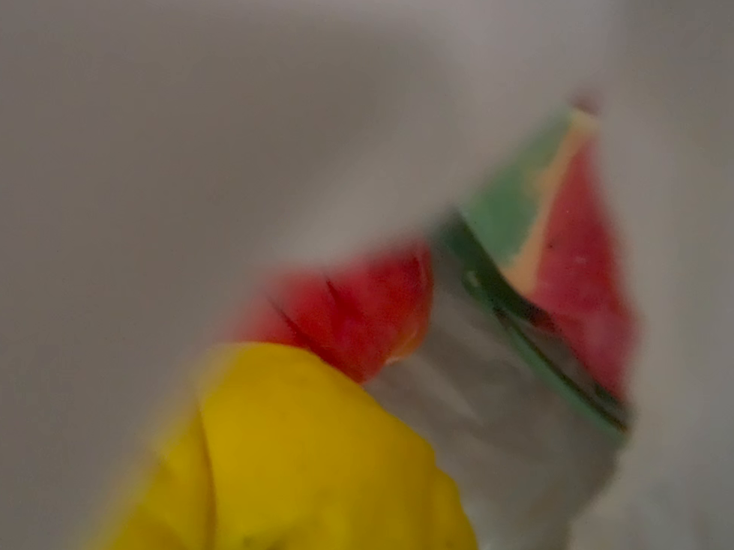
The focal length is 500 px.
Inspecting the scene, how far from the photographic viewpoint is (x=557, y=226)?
9.2 centimetres

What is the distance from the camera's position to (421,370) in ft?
0.477

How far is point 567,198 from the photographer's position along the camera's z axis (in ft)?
0.296

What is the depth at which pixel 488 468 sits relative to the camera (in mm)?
140
